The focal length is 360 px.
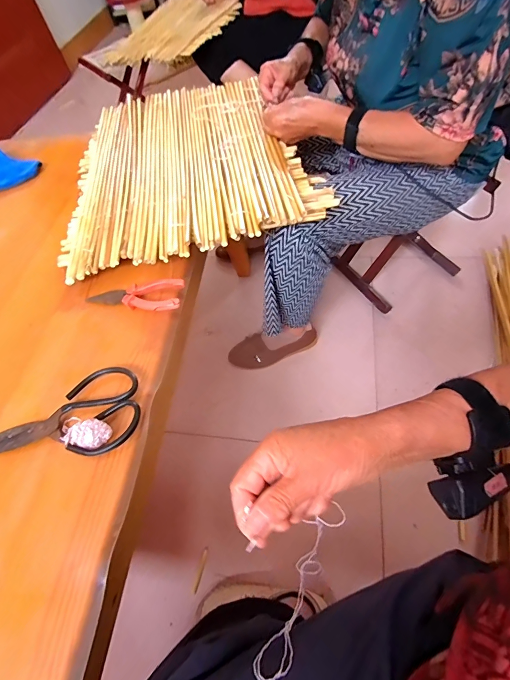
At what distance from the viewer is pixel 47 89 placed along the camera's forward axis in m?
1.866

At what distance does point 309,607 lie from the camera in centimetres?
58.6

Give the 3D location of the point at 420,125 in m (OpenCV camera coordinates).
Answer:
(0.239, -0.310, 0.515)

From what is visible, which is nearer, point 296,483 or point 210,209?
point 296,483

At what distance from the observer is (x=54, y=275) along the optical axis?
22.71 inches

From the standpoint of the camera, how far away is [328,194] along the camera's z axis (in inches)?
22.28

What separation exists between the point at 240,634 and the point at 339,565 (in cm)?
33.4

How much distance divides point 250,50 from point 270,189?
1.182 m

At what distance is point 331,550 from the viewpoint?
683 millimetres

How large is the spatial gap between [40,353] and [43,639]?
32.9 cm

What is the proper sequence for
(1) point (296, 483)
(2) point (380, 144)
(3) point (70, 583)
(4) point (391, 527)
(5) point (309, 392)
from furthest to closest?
(5) point (309, 392) > (4) point (391, 527) > (2) point (380, 144) > (3) point (70, 583) > (1) point (296, 483)

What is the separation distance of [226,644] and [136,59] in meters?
1.676

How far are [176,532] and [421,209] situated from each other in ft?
2.643

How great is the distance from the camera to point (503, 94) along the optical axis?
583 millimetres

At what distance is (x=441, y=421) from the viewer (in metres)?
0.269

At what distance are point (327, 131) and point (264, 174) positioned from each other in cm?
12.8

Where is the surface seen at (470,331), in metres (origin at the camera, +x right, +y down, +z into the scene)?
(0.537, -0.022, 0.891)

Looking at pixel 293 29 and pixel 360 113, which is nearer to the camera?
pixel 360 113

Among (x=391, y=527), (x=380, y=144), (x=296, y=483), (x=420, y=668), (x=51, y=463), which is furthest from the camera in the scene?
(x=391, y=527)

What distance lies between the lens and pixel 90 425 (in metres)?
0.392

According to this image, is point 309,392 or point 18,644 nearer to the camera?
point 18,644

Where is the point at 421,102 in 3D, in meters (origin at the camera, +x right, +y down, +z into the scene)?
(0.239, -0.342, 0.514)

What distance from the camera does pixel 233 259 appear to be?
42.23 inches
